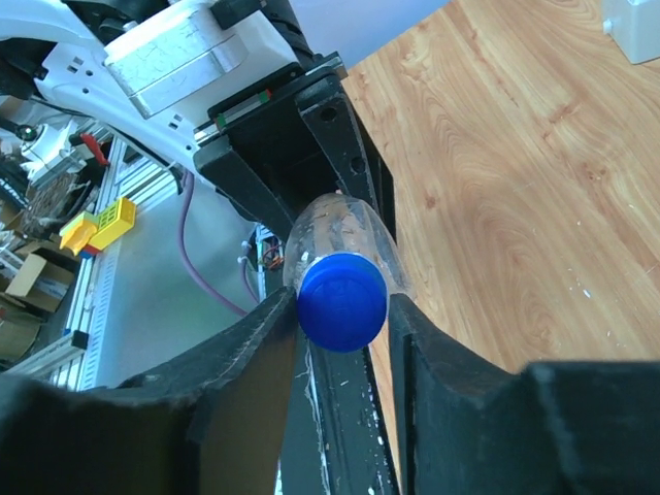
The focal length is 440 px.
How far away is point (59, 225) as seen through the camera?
5.696 ft

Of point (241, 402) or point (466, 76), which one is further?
point (466, 76)

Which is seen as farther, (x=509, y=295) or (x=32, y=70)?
(x=32, y=70)

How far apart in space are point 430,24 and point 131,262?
66.0 cm

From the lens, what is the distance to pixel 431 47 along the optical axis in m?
0.638

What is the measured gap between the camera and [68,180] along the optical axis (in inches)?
67.93

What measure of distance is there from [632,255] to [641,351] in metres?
0.082

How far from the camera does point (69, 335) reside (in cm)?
77.6

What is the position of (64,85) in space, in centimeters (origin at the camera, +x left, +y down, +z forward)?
(25.8, -15.9, 44.6)

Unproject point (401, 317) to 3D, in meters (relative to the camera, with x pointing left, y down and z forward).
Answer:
(-0.019, 0.018, 0.113)

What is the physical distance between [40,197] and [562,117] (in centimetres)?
197.8

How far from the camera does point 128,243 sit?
2.890 feet

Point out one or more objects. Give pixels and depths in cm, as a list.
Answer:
- blue cap (342, 299): 14.1 cm

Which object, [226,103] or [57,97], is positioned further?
[57,97]

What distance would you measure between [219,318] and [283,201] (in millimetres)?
427

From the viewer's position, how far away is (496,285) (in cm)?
41.2

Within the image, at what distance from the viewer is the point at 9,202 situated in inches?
118.82

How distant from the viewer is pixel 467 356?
8.7 centimetres
